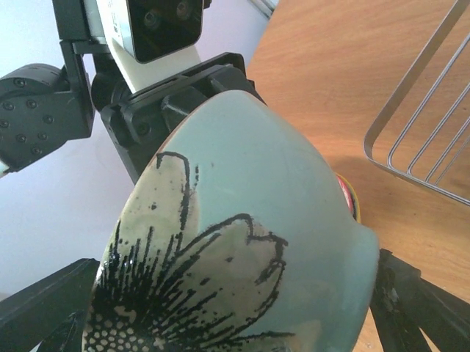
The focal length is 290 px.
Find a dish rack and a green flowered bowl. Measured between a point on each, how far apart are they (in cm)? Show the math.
Dish rack: at (439, 147), depth ≈ 29.3 cm
Green flowered bowl: at (239, 252), depth ≈ 7.2 cm
Difference in the image plane ≈ 21.6 cm
Depth difference = 29.3 - 7.2 = 22.1 cm
Distance = √(difference in the image plane² + depth difference²) = √(21.6² + 22.1²) = 30.9 cm
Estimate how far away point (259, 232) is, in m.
0.073
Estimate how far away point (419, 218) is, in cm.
28.0
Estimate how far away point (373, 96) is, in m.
0.385
